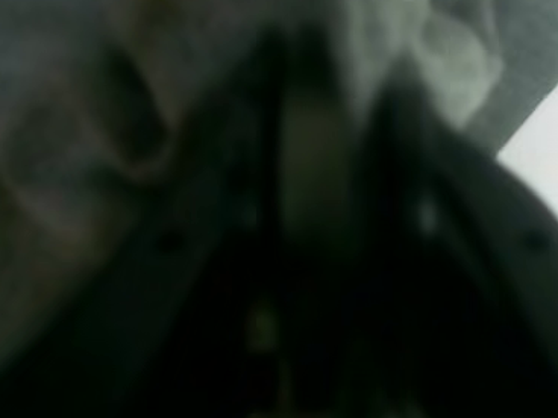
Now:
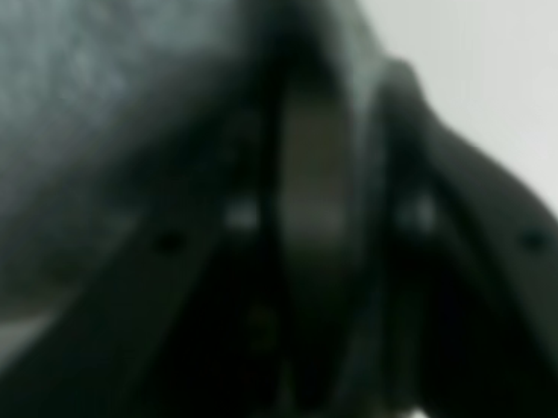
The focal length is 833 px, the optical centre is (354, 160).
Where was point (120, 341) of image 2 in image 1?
on the gripper
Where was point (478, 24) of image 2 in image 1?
out of view
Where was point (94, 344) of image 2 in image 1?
on the gripper
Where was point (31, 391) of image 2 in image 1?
on the gripper
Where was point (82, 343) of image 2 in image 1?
on the gripper
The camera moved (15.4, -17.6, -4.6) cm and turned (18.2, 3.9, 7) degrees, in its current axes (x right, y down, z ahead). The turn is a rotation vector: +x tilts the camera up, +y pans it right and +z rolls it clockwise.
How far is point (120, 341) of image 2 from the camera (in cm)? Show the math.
Match in image 1: it moves with the camera, so can't triangulate
Depth by eye ~ 7.1 cm
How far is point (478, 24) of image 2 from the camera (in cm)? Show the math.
Match in image 1: out of view, so can't triangulate
Depth by eye ~ 48.6 cm
